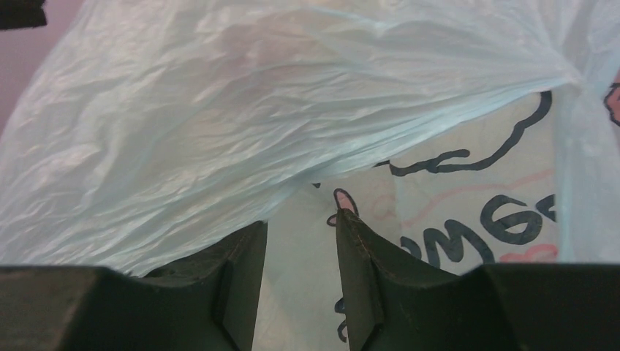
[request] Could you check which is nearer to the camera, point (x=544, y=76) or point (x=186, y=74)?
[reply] point (x=544, y=76)
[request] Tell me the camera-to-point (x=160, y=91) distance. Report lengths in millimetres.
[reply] 201 mm
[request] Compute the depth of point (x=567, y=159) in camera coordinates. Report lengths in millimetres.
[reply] 160 mm
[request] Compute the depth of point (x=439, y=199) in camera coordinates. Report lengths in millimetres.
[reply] 186 mm
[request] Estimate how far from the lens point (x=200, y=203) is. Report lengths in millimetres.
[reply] 204 mm
